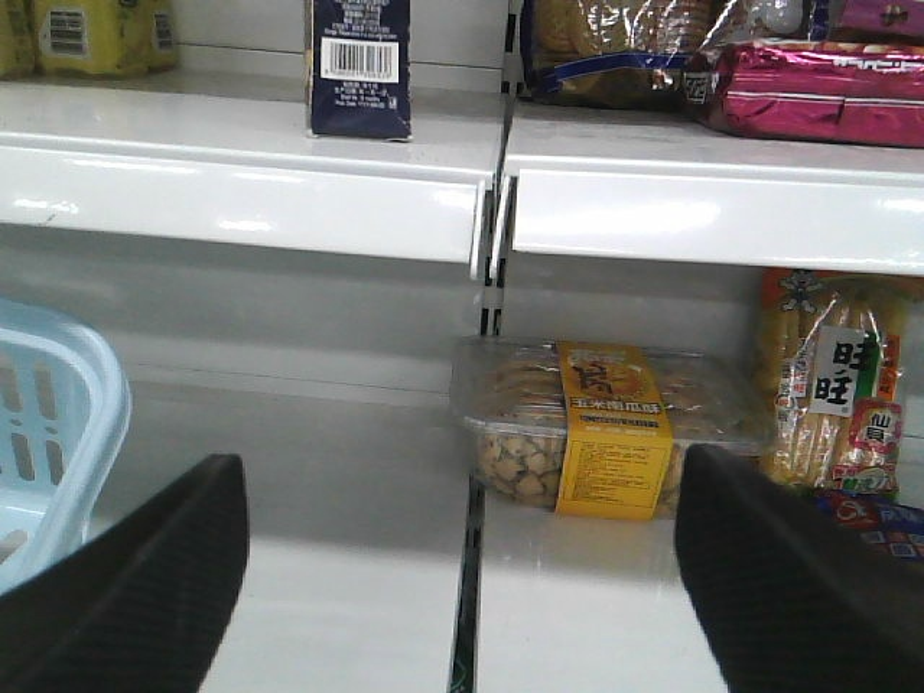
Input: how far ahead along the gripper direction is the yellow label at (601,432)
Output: 0.334 metres
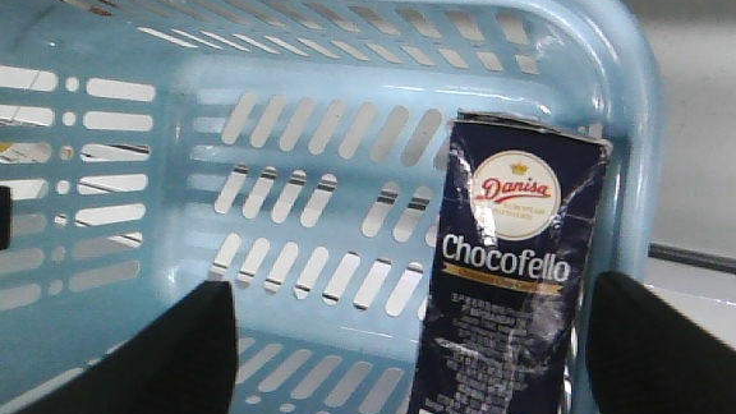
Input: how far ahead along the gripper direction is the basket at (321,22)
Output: 0.135 metres
